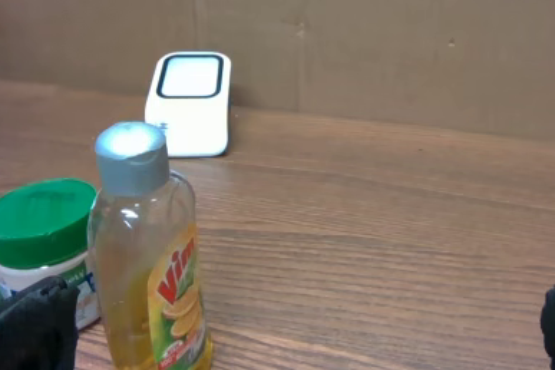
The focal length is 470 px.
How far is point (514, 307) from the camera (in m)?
0.34
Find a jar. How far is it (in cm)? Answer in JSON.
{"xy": [33, 221], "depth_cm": 27.8}
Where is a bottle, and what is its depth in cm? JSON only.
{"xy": [142, 257], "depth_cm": 21.4}
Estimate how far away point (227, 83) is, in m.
0.54
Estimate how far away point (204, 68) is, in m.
0.56
